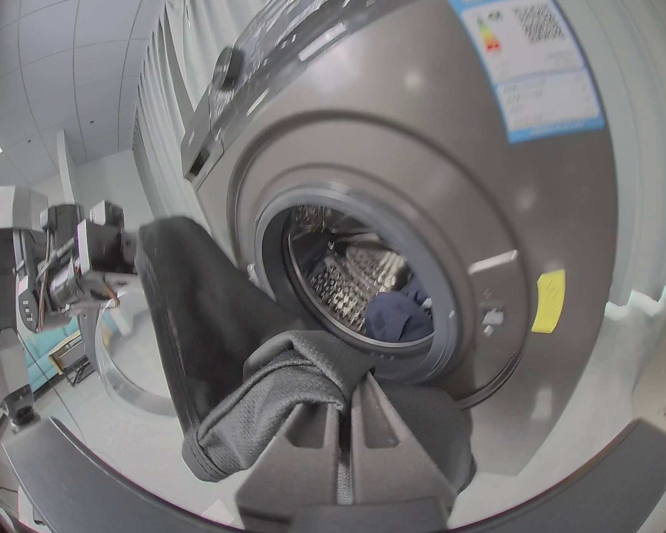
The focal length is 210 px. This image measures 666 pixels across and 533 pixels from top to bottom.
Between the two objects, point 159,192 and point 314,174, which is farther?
point 159,192

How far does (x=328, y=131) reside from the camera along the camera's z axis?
168 millimetres

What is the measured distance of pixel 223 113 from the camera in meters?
0.214

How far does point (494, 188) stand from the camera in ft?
0.363

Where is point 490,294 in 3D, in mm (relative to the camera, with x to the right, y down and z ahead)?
(129, 25, 151)

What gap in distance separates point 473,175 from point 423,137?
0.140 feet

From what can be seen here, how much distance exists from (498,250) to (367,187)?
4.64 inches

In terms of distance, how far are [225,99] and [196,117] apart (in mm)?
138

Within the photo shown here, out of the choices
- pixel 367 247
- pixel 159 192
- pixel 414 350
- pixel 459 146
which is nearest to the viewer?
pixel 459 146

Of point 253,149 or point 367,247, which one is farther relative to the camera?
point 367,247

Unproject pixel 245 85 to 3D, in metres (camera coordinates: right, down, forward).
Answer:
(-0.096, -0.193, 0.174)

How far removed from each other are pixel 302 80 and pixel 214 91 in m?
0.179

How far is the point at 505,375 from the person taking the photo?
0.165 meters

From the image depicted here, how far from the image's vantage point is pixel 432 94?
4.03 inches

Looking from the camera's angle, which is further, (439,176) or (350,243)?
(350,243)

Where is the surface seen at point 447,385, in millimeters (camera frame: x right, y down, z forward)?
(143, 152, 230)

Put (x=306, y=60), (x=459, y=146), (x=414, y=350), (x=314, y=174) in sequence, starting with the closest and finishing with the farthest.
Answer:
1. (x=459, y=146)
2. (x=306, y=60)
3. (x=314, y=174)
4. (x=414, y=350)

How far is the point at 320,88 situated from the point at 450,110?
0.106 m

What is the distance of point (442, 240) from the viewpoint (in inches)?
6.26

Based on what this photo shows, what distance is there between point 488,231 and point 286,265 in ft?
1.138

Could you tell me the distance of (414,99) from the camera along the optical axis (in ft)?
0.363

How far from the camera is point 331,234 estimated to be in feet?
2.100

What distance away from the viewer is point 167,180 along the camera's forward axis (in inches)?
66.04
